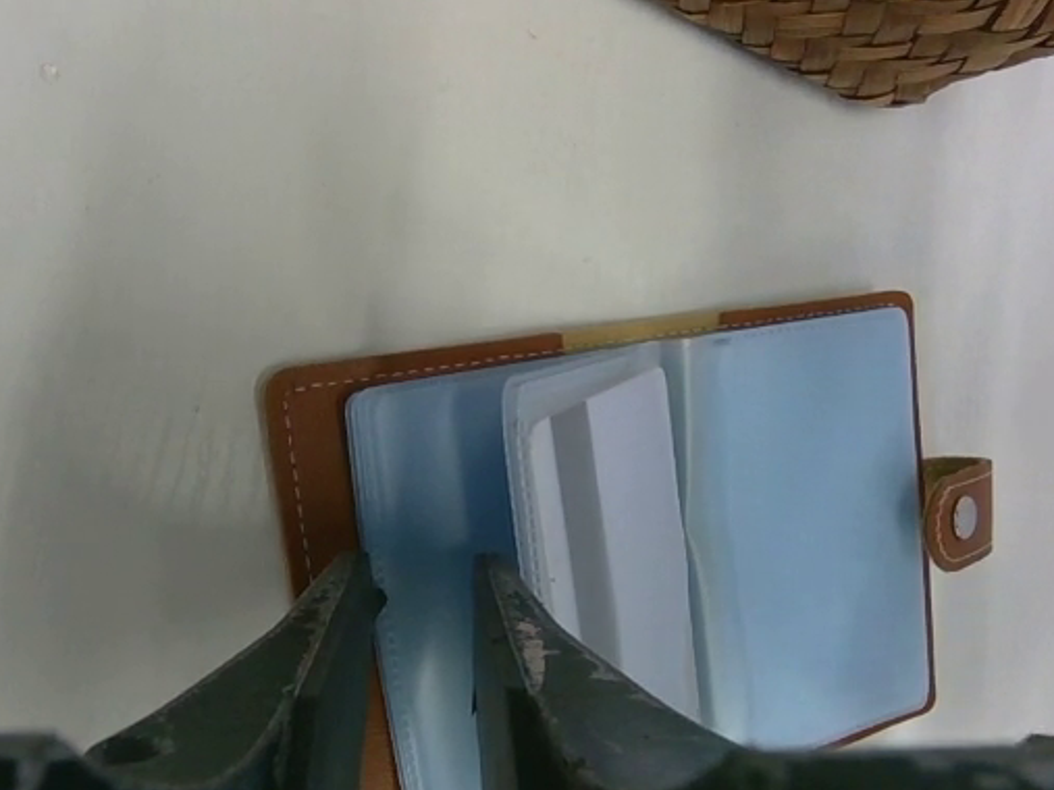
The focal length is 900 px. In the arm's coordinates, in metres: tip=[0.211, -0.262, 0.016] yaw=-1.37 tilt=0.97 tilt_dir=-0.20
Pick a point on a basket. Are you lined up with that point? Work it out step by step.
Basket: at (884, 28)
Where the gripper would land if lowered vertically: (404, 571)
Gap right in the image ≈ 0.093 m
Gap up in the image ≈ 0.102 m
Image right, in the arm's axes = (cos(yaw), sin(yaw)) = (cos(-1.37), sin(-1.37)) = (0.199, -0.980)
Image up, in the arm's axes = (-sin(yaw), cos(yaw)) = (0.980, 0.199)
Move = gap right × image right + gap up × image up = 0.093 × (0.199, -0.980) + 0.102 × (0.980, 0.199) = (0.118, -0.071) m
New position = tip + move = (0.211, -0.262) + (0.118, -0.071) = (0.329, -0.333) m
Length of the move = √(0.118² + (-0.071)²) = 0.138 m
Lined up (within 0.02 m)? 0.138 ≥ 0.02, so no
